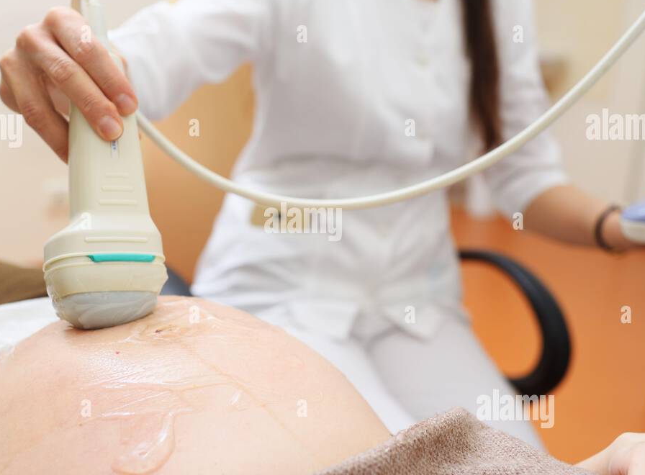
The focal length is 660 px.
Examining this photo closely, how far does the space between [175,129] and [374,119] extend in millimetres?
332

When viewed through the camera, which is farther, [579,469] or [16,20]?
[16,20]

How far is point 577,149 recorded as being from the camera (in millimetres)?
3806

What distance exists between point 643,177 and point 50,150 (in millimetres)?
3587

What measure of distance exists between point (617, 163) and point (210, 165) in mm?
3469

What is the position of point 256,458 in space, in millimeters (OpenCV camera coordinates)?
(-43, 143, 420)

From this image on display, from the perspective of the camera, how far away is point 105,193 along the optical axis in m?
0.49

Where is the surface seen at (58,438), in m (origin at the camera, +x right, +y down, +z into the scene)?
(-0.18, 0.14, 0.43)

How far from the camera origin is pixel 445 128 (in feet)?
3.46

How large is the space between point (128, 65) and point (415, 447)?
0.49 metres

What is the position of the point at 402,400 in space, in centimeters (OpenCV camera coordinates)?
(10, 21, 86)

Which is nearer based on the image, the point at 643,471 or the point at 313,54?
the point at 643,471

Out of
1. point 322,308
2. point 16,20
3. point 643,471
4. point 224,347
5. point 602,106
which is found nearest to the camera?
point 643,471

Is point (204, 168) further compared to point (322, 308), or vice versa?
point (322, 308)

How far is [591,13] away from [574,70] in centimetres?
33

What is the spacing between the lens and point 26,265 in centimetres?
97

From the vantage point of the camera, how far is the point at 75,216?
0.49 meters

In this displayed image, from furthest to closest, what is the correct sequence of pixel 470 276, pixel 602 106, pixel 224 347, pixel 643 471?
pixel 602 106 > pixel 470 276 > pixel 224 347 > pixel 643 471

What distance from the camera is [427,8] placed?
1.05m

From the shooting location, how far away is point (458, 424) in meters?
0.45

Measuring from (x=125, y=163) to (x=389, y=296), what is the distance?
56 cm

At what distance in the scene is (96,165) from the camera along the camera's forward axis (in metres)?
0.49

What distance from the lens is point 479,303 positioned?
7.94 feet
